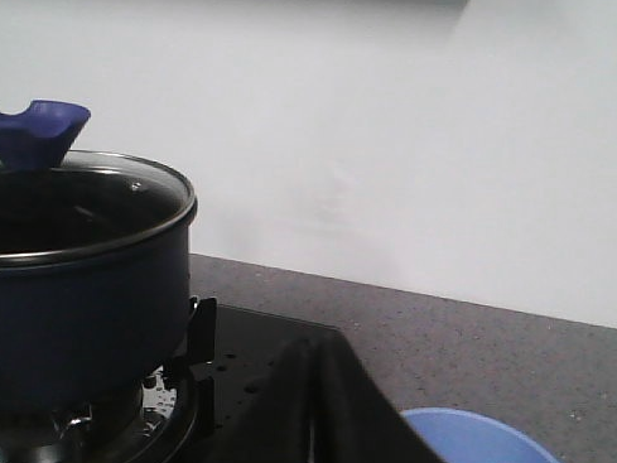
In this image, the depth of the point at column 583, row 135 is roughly 0.513 m.
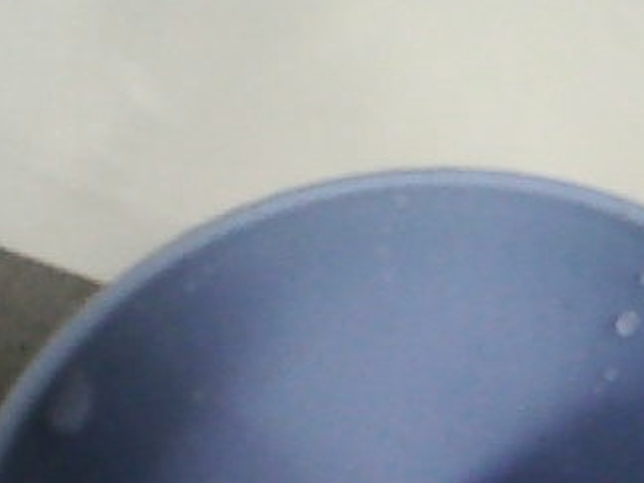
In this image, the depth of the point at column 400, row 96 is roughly 0.394 m.
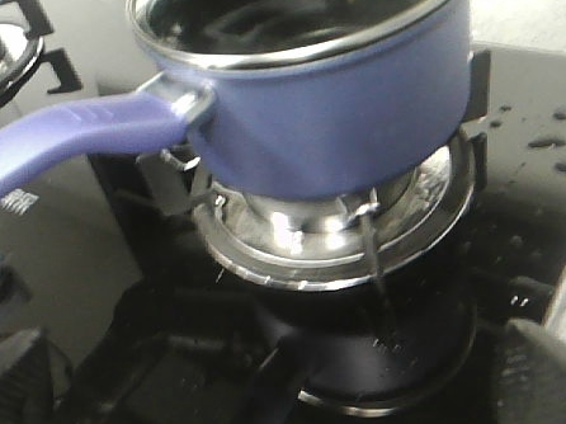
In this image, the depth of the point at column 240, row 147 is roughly 0.268 m.
